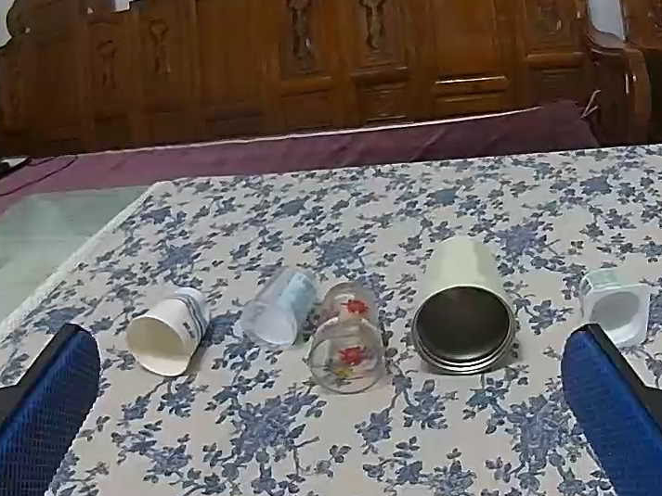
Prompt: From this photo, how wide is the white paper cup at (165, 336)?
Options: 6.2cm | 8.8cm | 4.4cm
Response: 6.2cm

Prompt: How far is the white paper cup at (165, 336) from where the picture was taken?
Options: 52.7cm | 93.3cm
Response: 52.7cm

